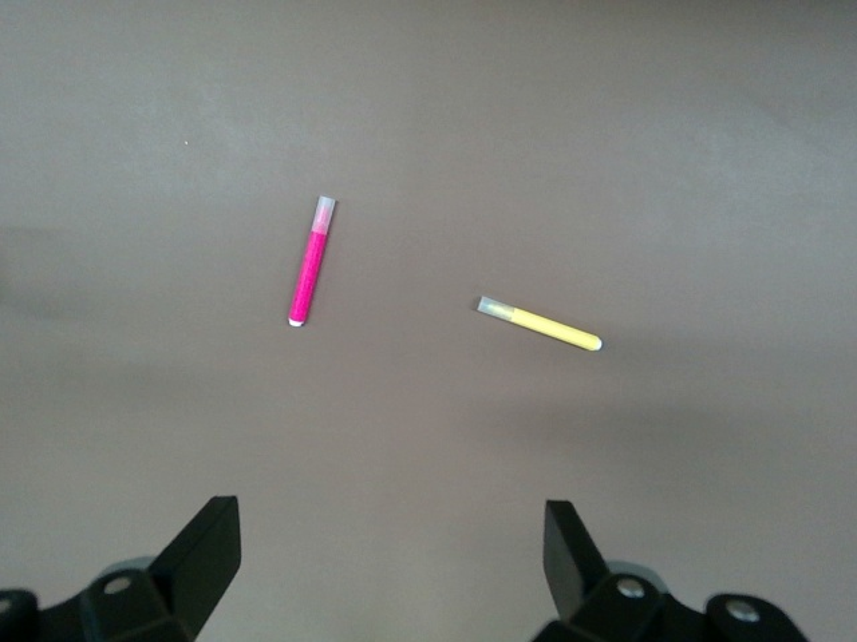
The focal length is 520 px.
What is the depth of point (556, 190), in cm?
51.0
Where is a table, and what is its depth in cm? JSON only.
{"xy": [393, 537], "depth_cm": 58.2}
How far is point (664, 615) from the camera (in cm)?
10.0
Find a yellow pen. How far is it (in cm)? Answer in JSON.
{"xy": [540, 324], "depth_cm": 52.8}
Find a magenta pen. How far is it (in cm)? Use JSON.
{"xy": [309, 261], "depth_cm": 51.3}
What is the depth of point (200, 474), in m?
0.567
